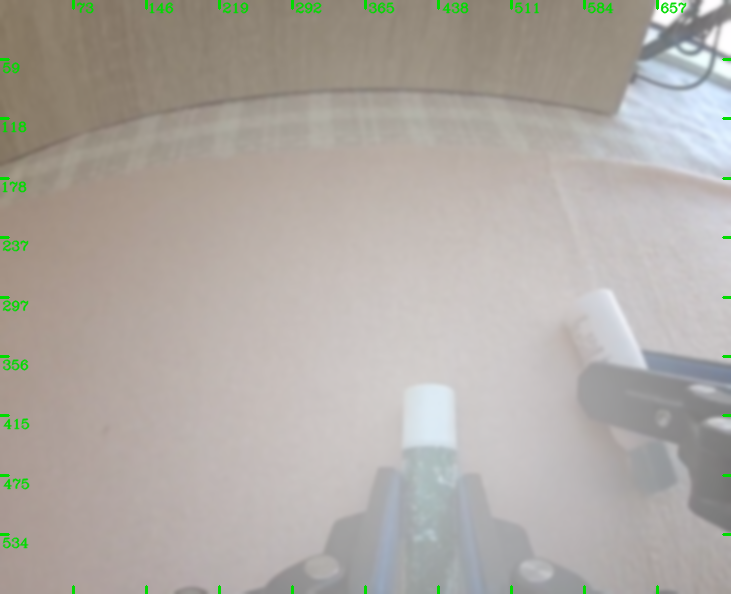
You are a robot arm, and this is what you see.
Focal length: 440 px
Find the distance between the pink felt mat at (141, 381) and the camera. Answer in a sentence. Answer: The distance from the camera to the pink felt mat at (141, 381) comes out to 13.7 cm.
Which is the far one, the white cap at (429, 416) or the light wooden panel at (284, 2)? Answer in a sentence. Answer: Of the white cap at (429, 416) and the light wooden panel at (284, 2), the camera is farther from the light wooden panel.
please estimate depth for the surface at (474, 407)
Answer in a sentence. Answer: The distance from the camera to the surface at (474, 407) is 13.4 cm.
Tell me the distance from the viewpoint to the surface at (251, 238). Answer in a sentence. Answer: Relative to the camera, the surface at (251, 238) sits at a depth of 16.8 cm.
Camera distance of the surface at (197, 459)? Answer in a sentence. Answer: The distance from the camera to the surface at (197, 459) is 12.4 cm.
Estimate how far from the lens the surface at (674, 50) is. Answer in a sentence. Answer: The surface at (674, 50) lies at roughly 30.3 cm from the camera.
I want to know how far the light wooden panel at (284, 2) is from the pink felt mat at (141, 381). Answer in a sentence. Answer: The estimated distance from the pink felt mat at (141, 381) to the light wooden panel at (284, 2) is 18.1 cm.
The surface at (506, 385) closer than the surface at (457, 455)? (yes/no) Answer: no
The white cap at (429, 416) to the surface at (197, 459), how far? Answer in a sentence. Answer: The white cap at (429, 416) and the surface at (197, 459) are 7.3 cm apart.
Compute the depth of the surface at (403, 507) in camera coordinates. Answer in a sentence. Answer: The depth of the surface at (403, 507) is 10.6 cm.
